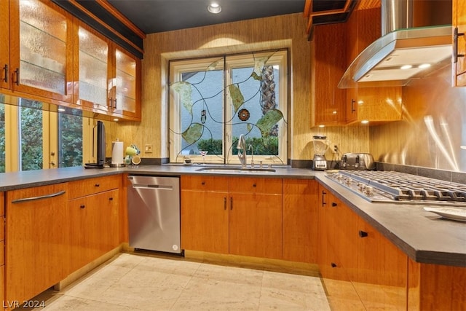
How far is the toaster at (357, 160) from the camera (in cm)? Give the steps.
Endpoints: (339, 162), (374, 162)
Actual span ≈ 33.5 cm
Apparent span = 374 - 339 = 35 px
Focal length ≈ 230 px
Depth = focal length * actual span / apparent span = 230 * 33.5 / 35 = 220.1 cm
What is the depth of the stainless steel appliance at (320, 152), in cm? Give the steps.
Endpoints: (320, 135), (320, 170)
Actual span ≈ 36.9 cm
Apparent span = 170 - 135 = 35 px
Depth = focal length * actual span / apparent span = 230 * 36.9 / 35 = 242.5 cm
